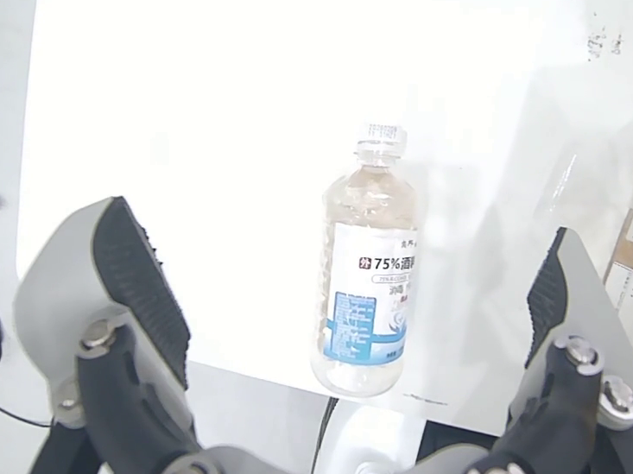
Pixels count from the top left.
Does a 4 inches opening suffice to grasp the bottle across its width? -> yes
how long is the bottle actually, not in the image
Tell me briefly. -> Roughly 7.1 inches at its longest.
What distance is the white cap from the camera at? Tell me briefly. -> Close to 10.3 inches.
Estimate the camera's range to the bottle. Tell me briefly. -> About 10.0 inches.
